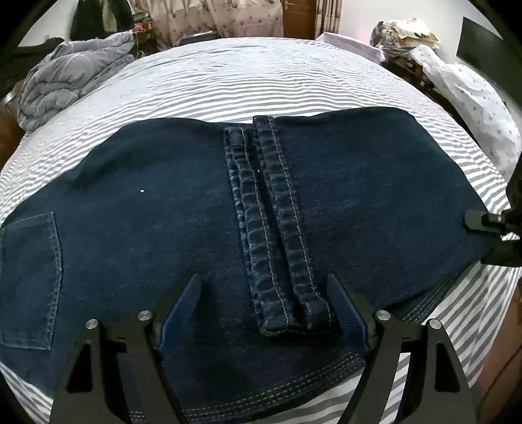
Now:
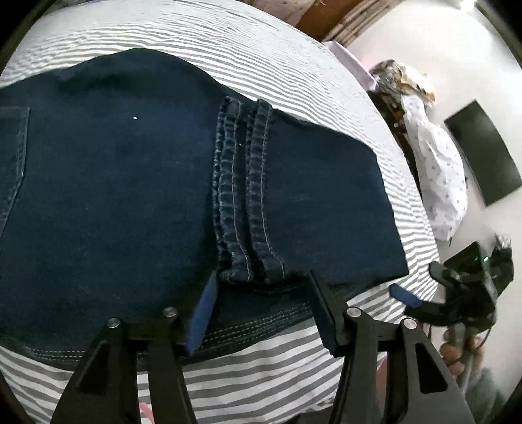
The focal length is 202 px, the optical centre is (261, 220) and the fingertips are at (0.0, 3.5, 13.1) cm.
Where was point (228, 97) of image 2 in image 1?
[226, 129]
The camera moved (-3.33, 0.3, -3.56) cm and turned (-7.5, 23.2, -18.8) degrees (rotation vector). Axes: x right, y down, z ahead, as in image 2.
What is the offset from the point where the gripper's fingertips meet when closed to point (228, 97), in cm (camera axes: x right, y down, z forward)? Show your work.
Same point in image 1: (226, 129)
Lens distortion: large, but it has little effect on this depth
Without the rotation = (226, 129) rotated by (7.5, -23.2, 18.8) degrees = (171, 56)
Shift in x = 171 - 228 = -57 px
Pixels from centre = 171 - 261 = -90 px
Depth = (focal length × move right - pixels from centre × move ahead) / shift = (202 × (-3.33) - (-90) × (-3.56)) / (-57) = (-672.66 - 320.4) / (-57) = -993.06 / (-57) = 17.4 cm
Right of the camera ≈ -3.3 cm
Down from the camera ≈ -12.4 cm
From the fingertips = (right, down, depth) - fingertips = (-3.3, -12.4, 17.4) - (0.0, 3.5, 13.1) = (-3.3, -15.9, 4.3) cm
Is that point where the fingertips would close? no
